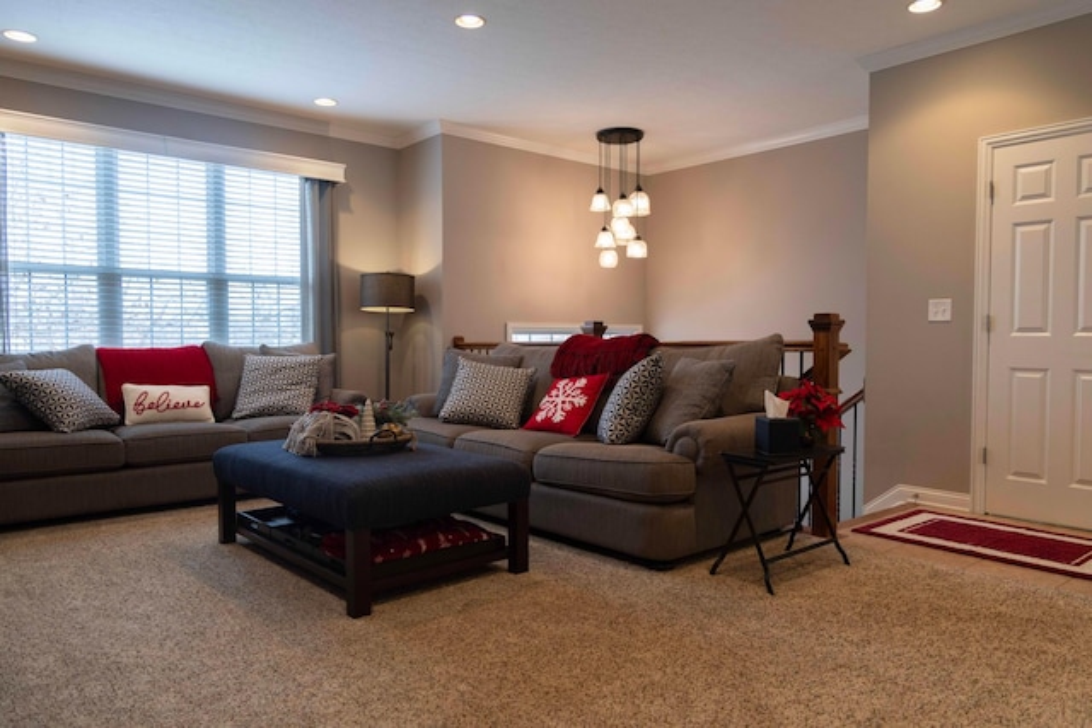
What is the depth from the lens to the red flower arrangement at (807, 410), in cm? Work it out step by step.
Edge pixels: (785, 390), (842, 426)
True span across the line of sight ≈ 26.2 cm
Span in the image = √((842 − 785)² + (426 − 390)²) = 67 px
Focal length ≈ 770 px
Depth = focal length × true span / span in the image = 770 × 26.2 / 67 = 301.1 cm
